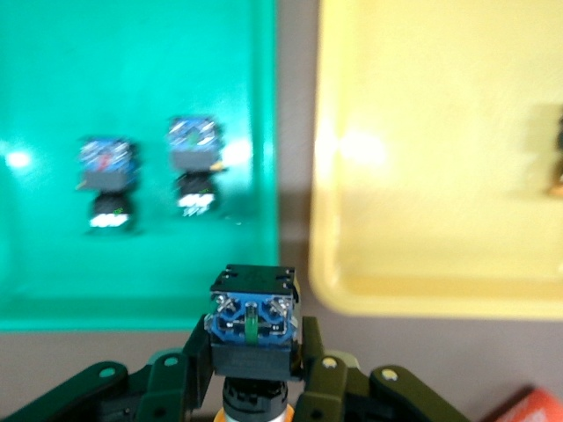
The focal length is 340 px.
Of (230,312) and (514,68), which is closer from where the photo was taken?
(230,312)

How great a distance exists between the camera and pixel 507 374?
0.306 metres

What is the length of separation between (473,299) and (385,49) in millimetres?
216

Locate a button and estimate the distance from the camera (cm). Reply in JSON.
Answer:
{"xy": [252, 321], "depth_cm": 13.3}

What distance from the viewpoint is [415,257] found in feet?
0.963

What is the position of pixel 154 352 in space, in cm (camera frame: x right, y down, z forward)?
(-11.5, 12.5, 30.2)

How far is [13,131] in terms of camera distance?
0.916 feet

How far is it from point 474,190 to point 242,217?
19.8 cm

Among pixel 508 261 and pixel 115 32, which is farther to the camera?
pixel 508 261

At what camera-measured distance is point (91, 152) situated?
10.06 inches

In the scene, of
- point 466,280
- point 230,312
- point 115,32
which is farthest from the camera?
point 466,280

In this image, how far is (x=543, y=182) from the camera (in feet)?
0.941

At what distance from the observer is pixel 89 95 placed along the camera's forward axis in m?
0.277

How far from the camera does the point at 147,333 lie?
0.984ft

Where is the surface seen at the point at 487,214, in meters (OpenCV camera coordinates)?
(0.175, 0.002, 0.290)

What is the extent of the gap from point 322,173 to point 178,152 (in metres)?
0.110

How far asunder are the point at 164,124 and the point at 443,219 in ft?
0.814

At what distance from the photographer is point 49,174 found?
0.931 feet
